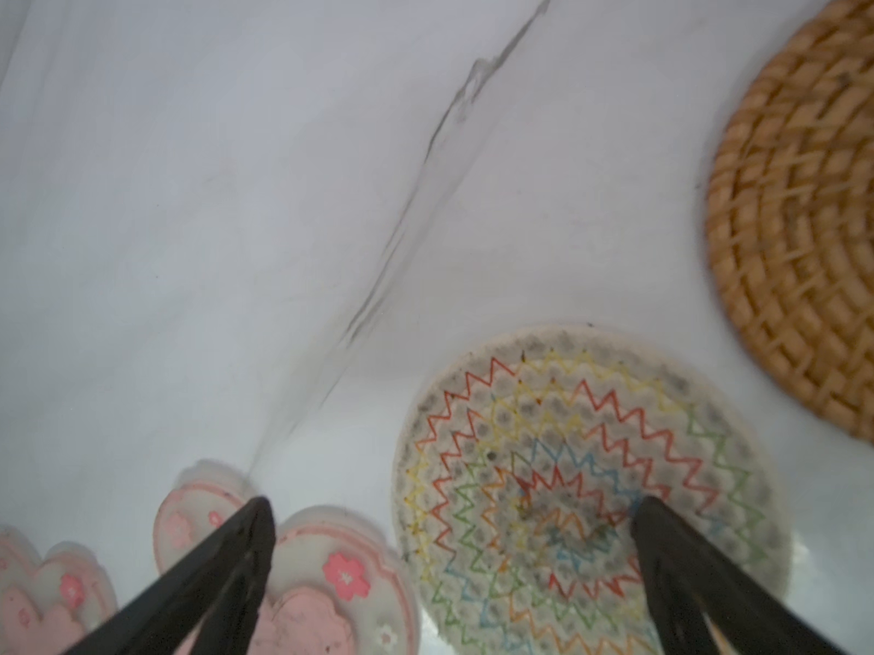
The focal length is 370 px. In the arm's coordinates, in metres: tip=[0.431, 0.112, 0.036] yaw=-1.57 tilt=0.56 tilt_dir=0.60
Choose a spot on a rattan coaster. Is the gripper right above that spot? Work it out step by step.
Rattan coaster: pixel (858, 238)
Going straight down, the gripper lands at: (469, 479)
Gap right in the picture ≈ 0.091 m
Gap up in the picture ≈ 0.065 m
Picture right, in the arm's axes = (cos(yaw), sin(yaw)) = (cos(-1.57), sin(-1.57)) = (0.001, -1.000)
Picture up, in the arm's axes = (-sin(yaw), cos(yaw)) = (1.000, 0.001)
Move = gap right × picture right + gap up × picture up = 0.091 × (0.001, -1.000) + 0.065 × (1.000, 0.001) = (0.065, -0.091) m
Target = tip + move = (0.431, 0.112) + (0.065, -0.091) = (0.496, 0.021) m
Length of the move = √(0.065² + (-0.091)²) = 0.112 m
Lined up (within 0.02 m)? 0.112 ≥ 0.02, so no
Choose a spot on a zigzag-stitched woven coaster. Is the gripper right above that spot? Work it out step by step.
Zigzag-stitched woven coaster: pixel (592, 487)
Going straight down, the gripper lands at: (469, 479)
Gap right in the picture ≈ 0.036 m
Gap up in the picture ≈ 0.004 m
Picture right, in the arm's axes = (cos(yaw), sin(yaw)) = (cos(-1.57), sin(-1.57)) = (0.001, -1.000)
Picture up, in the arm's axes = (-sin(yaw), cos(yaw)) = (1.000, 0.001)
Move = gap right × picture right + gap up × picture up = 0.036 × (0.001, -1.000) + 0.004 × (1.000, 0.001) = (0.004, -0.036) m
Target = tip + move = (0.431, 0.112) + (0.004, -0.036) = (0.435, 0.076) m
Length of the move = √(0.004² + (-0.036)²) = 0.036 m
Lined up (within 0.02 m)? 0.036 ≥ 0.02, so no
